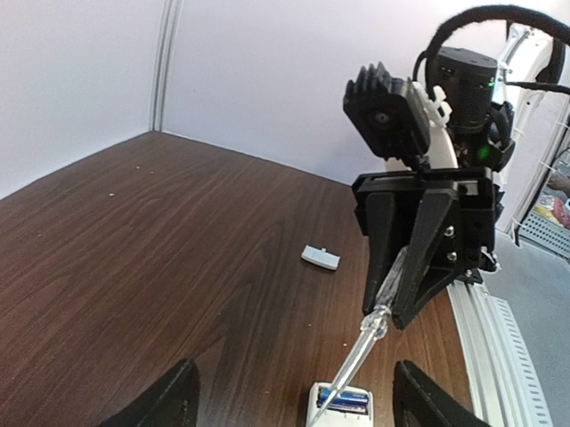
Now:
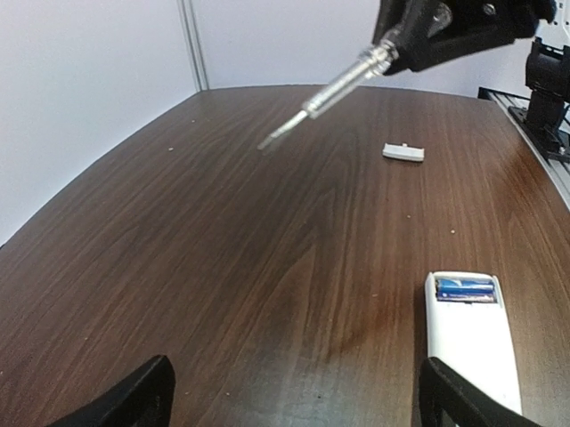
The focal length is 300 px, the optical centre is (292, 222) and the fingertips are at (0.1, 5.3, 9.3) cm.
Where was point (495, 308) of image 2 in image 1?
[365, 419]
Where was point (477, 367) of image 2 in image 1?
out of view
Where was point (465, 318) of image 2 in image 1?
[337, 423]
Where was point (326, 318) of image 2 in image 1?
[225, 404]
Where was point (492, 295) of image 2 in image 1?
[364, 408]
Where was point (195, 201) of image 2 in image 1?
[126, 264]
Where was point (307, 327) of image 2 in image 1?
[209, 409]
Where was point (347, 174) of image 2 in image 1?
[265, 271]
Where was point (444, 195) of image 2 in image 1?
[346, 308]
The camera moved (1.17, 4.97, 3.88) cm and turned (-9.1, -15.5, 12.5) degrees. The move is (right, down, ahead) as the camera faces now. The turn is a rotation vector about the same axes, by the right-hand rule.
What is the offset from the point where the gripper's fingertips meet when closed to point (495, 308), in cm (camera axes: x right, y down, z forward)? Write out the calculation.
Match in image 1: (365, 419)
Lens distortion: too large to triangulate
Estimated depth ~ 15.6 cm
Right of the camera ~ 12.9 cm
Down from the camera ~ 5.5 cm
From the fingertips = (right, down, depth) - fingertips = (12.9, 5.5, 15.6) - (0.1, 5.3, 9.3) = (12.8, 0.2, 6.3) cm
Between the fingers? no
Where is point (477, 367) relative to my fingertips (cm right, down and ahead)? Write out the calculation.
Match in image 1: out of view, so can't triangulate
Estimated depth ~ 12.9 cm
Right of the camera ~ 10.1 cm
Down from the camera ~ 7.9 cm
From the fingertips = (right, down, depth) - fingertips = (10.1, 7.9, 12.9) - (0.1, 5.3, 9.3) = (10.0, 2.6, 3.6) cm
Between the fingers? no
